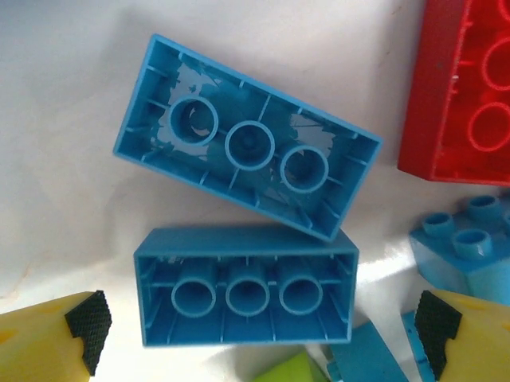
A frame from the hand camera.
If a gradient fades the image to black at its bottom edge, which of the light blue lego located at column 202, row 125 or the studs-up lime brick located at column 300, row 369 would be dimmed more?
The studs-up lime brick

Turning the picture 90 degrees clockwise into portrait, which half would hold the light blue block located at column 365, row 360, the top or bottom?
Bottom

